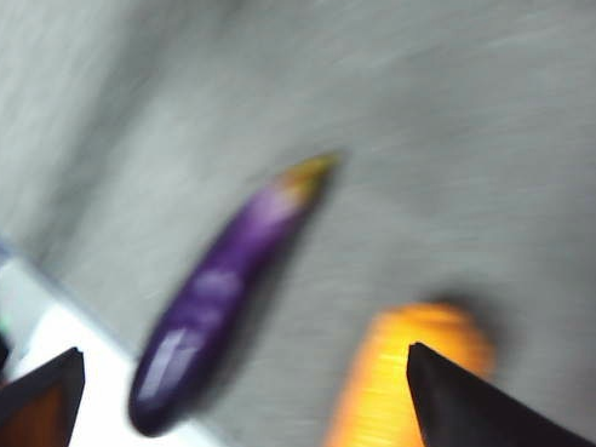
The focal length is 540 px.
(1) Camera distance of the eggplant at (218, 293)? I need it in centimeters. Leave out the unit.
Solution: 30.6
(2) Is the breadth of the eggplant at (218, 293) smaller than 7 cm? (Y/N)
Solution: Y
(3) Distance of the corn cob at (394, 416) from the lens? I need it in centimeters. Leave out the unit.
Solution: 23.4
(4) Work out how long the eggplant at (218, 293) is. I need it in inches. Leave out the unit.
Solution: 7.1
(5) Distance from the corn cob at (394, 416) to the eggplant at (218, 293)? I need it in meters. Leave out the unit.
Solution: 0.115
